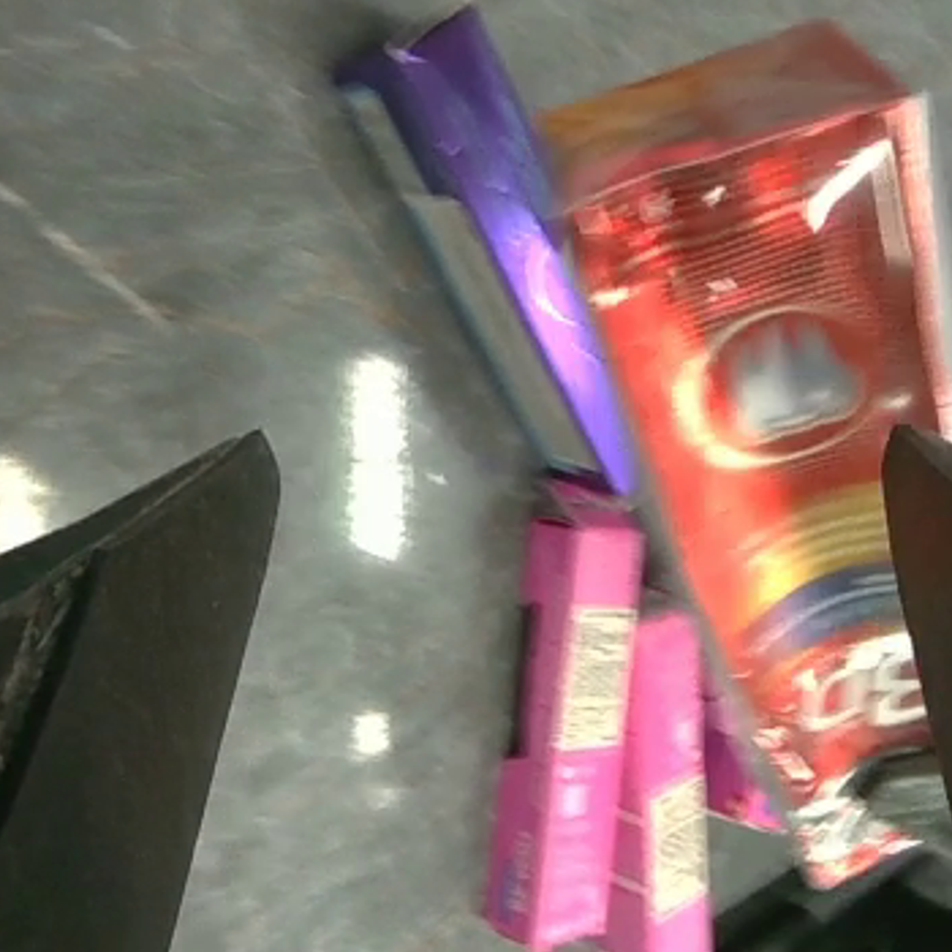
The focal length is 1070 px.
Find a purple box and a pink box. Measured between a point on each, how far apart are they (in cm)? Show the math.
Purple box: pixel (480, 199), depth ≈ 35.9 cm
Pink box: pixel (548, 898), depth ≈ 39.9 cm
Difference across the image ≈ 25.9 cm
Depth difference = 39.9 − 35.9 = 4.0 cm
Straight-line distance = √(difference across the image² + depth difference²) = √(25.9² + 4.0²) = 26.2 cm
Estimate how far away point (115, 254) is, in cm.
31.8
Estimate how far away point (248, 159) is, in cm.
34.9
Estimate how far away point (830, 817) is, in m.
0.246
